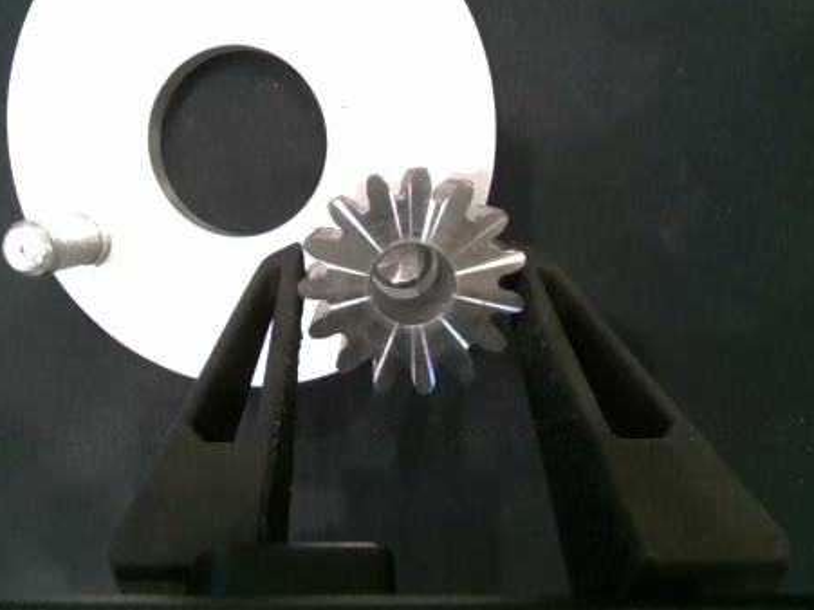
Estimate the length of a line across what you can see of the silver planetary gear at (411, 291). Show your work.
Physical size ≈ 3.7 cm
Edges: (408, 370), (416, 170)
Apparent size = √((416 - 408)² + (370 - 170)²) = 200 px
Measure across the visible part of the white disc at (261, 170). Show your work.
Physical size ≈ 13.5 cm
Edges: (13, 170), (491, 170)
Apparent size = 491 - 13 = 478 px
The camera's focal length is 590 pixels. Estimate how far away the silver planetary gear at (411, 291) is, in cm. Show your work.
Distance from the camera = focal length × physical size / apparent size = 590 × 3.7 / 200 = 10.9 cm
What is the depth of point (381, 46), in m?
0.148
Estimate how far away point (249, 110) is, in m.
0.163
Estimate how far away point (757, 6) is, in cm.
14.1
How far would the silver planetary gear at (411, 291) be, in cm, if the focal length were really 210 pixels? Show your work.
Distance from the camera = focal length × physical size / apparent size = 210 × 3.7 / 200 = 3.9 cm
